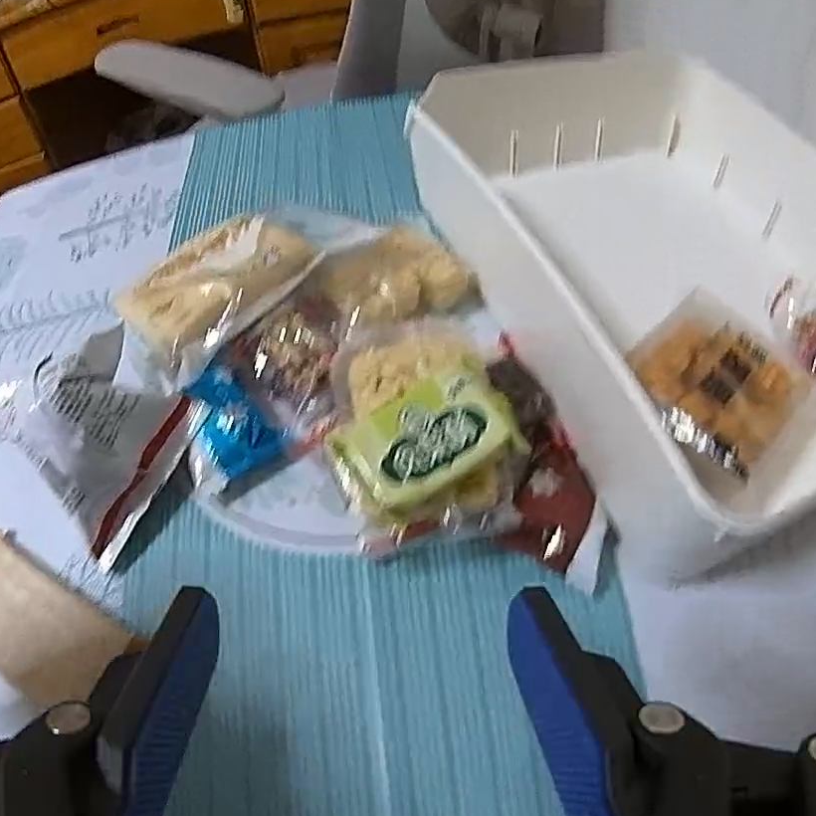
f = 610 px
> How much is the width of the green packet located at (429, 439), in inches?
I'd put it at 1.6 inches.
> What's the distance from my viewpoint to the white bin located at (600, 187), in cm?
That's 39.6 centimetres.
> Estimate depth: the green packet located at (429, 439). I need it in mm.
Its depth is about 234 millimetres.
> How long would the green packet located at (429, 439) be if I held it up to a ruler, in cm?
It's 6.6 centimetres long.
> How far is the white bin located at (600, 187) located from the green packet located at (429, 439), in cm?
~28.8 centimetres
